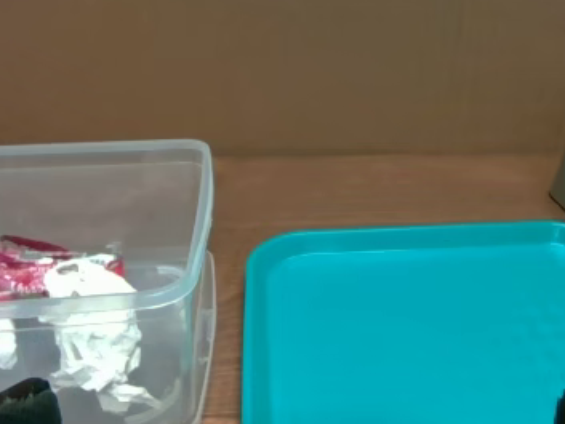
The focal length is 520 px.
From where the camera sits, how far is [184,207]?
1.318ft

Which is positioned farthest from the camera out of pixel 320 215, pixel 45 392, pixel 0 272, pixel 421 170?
pixel 421 170

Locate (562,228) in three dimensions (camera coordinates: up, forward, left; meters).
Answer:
(-0.014, 0.433, -0.241)

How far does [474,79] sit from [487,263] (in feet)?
0.835

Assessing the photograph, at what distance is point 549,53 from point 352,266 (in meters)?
0.357

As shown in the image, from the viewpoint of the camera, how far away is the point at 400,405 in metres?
0.295

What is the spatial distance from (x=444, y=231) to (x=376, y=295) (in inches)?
3.80

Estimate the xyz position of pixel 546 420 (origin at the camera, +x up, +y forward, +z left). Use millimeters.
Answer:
(-117, 281, -149)

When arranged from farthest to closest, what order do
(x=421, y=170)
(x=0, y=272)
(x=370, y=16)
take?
1. (x=421, y=170)
2. (x=370, y=16)
3. (x=0, y=272)

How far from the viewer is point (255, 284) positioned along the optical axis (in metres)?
0.385

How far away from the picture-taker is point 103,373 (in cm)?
25.7

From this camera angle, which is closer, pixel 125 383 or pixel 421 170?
pixel 125 383

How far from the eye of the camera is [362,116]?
1.970ft

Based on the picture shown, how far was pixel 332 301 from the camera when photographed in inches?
14.94

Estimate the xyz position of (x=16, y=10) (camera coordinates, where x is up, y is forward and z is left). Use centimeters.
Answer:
(20.7, 55.0, 27.2)

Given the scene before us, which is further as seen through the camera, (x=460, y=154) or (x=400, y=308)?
(x=460, y=154)

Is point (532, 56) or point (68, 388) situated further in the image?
point (532, 56)

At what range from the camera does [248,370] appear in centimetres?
30.4

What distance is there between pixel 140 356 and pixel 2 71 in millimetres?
465

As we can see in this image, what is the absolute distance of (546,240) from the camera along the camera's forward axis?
0.437m

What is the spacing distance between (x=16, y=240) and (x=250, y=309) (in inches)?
7.52

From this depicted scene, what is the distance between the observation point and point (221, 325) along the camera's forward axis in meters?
0.364

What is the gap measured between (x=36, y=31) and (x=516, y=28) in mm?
510
